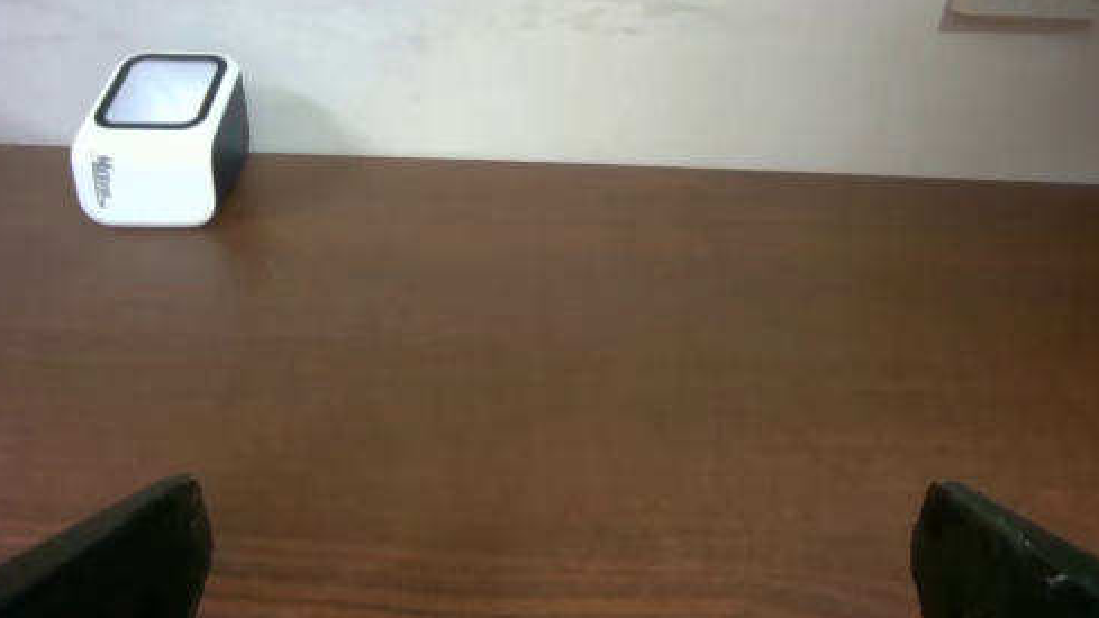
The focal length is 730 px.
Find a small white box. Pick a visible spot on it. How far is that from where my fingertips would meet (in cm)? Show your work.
Where the fingertips would meet: pixel (556, 516), depth ≈ 9.5 cm
Small white box: pixel (162, 140), depth ≈ 47.6 cm
Forward = object depth - fingertip depth = 47.6 - 9.5 = 38.1 cm
Right of the fingertips ≈ -25.9 cm
Down from the fingertips ≈ -10.6 cm
Distance = √(forward² + right² + down²) = √(38.1² + (-25.9)² + (-10.6)²) = 47.3 cm
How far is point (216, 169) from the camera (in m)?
0.493
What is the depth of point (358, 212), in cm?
53.0
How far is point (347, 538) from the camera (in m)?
0.287
